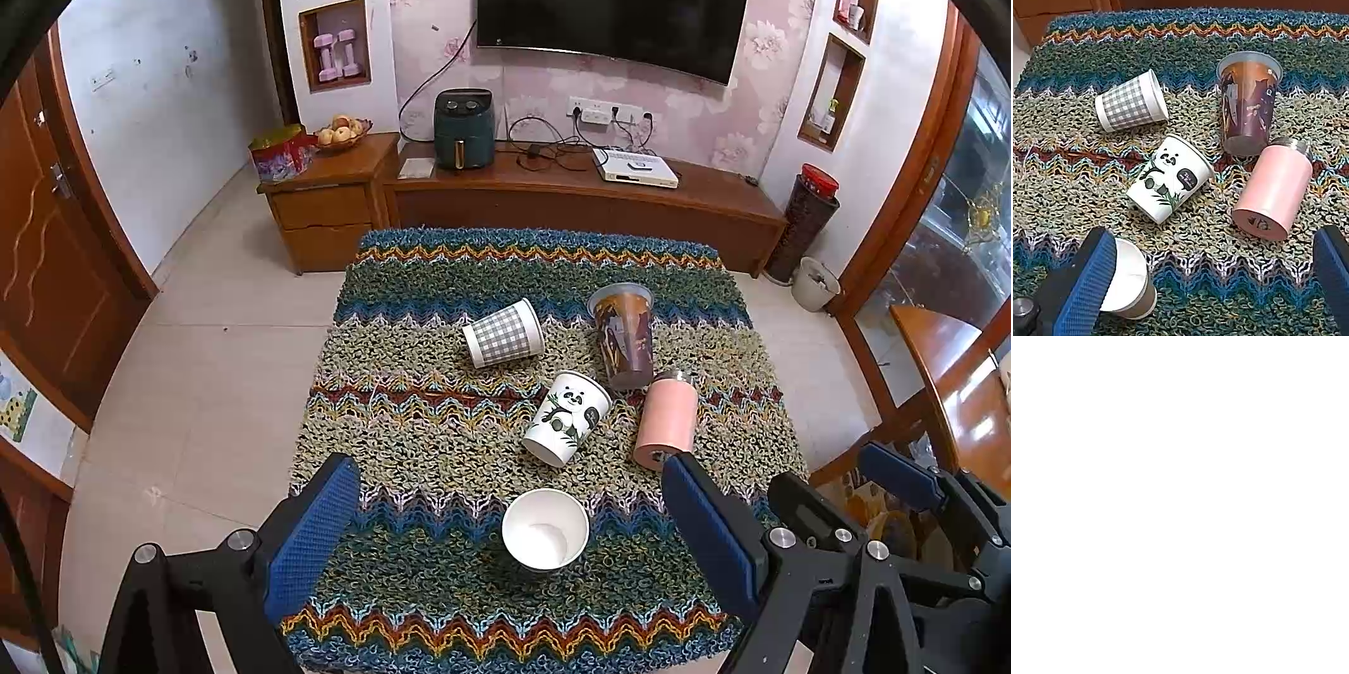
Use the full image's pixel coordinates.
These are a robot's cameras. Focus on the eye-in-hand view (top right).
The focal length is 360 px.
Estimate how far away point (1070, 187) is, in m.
0.444
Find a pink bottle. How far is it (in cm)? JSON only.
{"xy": [1273, 189], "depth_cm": 36.5}
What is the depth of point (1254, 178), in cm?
38.2
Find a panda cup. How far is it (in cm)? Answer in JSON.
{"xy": [1170, 178], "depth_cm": 38.0}
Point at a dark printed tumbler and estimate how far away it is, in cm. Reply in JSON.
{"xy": [1247, 102], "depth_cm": 42.7}
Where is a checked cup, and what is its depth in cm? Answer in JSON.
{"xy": [1130, 101], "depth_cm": 44.6}
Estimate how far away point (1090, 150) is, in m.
0.477
